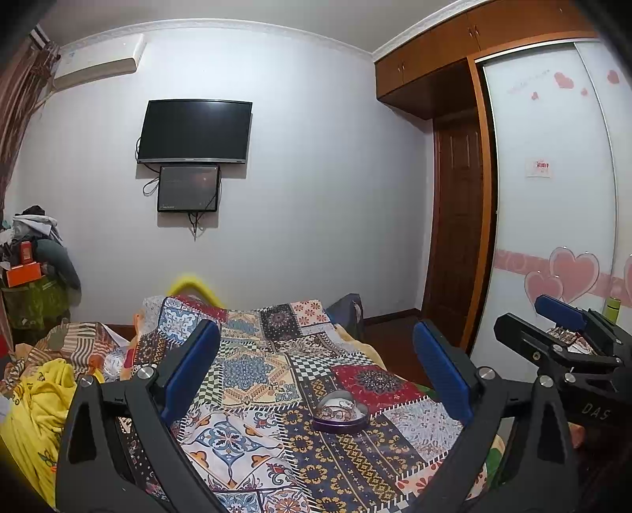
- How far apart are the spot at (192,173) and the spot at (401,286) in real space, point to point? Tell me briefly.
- 198 centimetres or so.
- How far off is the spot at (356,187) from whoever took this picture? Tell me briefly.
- It's about 183 centimetres away.
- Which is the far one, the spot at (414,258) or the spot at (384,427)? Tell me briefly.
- The spot at (414,258) is the farther one.
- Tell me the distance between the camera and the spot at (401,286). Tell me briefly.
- It's about 221 centimetres away.
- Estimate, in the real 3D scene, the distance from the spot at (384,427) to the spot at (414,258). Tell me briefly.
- 207 centimetres
